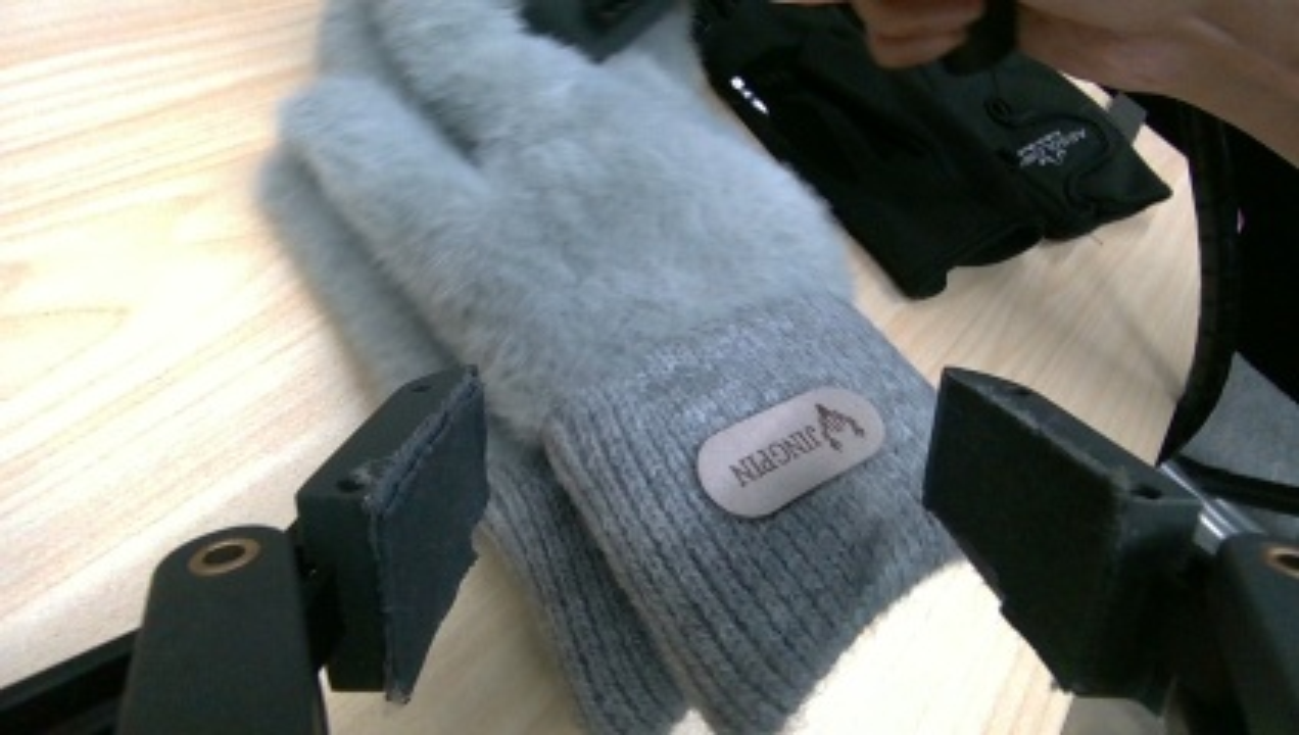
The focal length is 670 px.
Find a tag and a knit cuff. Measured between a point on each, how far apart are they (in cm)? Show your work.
Tag: pixel (801, 442), depth: about 12.8 cm
Knit cuff: pixel (761, 589), depth: about 11.6 cm
Difference in the image plane: about 2.6 cm
Depth difference = 12.8 - 11.6 = 1.2 cm
Distance = sqrt(difference in the image plane^2 + depth difference^2) = sqrt(2.6^2 + 1.2^2) = 2.9 cm
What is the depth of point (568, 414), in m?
0.131
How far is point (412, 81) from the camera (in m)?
0.169
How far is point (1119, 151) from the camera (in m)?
0.313
